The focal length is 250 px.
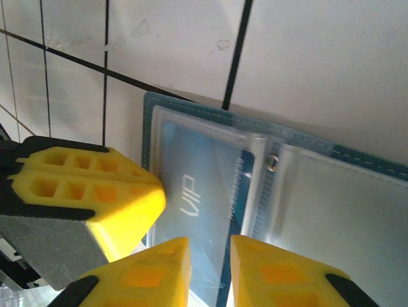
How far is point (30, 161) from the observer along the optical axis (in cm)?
11.3

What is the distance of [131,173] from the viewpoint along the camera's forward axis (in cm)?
12.6

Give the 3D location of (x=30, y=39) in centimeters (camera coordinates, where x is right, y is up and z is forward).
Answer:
(-16.4, 11.0, 23.6)

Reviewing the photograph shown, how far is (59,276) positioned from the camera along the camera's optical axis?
114 millimetres

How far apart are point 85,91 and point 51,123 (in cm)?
8.2

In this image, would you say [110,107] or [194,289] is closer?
[194,289]

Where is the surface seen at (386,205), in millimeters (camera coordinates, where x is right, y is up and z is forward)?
(59, -16, 81)

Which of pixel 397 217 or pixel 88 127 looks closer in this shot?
pixel 397 217

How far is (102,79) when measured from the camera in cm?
17.2

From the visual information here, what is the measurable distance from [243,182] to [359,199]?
1.61 inches

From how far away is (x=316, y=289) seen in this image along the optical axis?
5.7cm

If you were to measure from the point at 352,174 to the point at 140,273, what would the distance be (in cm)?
7.4

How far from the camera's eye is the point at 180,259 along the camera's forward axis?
7.2 centimetres

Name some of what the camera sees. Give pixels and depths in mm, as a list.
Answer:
- blue credit card (197, 185): 117 mm

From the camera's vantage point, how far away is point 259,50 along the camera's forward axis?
0.323 ft

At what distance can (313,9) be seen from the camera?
0.274ft

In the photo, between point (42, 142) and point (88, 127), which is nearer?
point (42, 142)

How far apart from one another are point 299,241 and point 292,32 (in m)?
0.080
